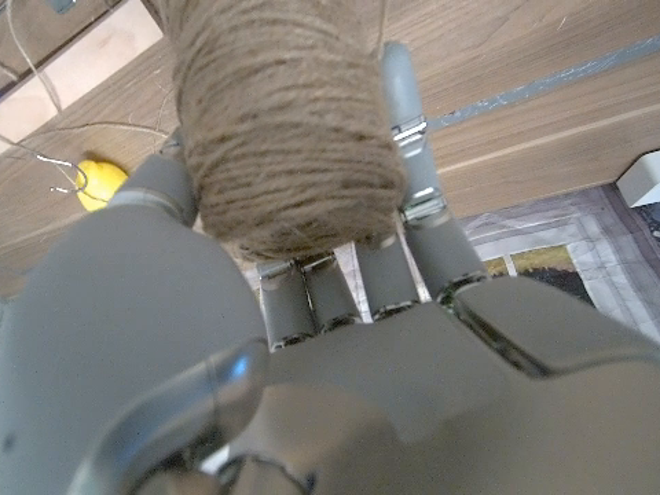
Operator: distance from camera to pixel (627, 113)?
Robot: The depth is 412 millimetres.
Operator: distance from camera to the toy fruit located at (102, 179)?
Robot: The depth is 313 millimetres.
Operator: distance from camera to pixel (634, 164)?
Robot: The depth is 511 millimetres.
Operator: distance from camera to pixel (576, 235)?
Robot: The depth is 547 millimetres.
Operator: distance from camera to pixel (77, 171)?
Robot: The depth is 328 millimetres.
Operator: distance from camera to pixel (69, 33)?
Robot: The depth is 214 millimetres.
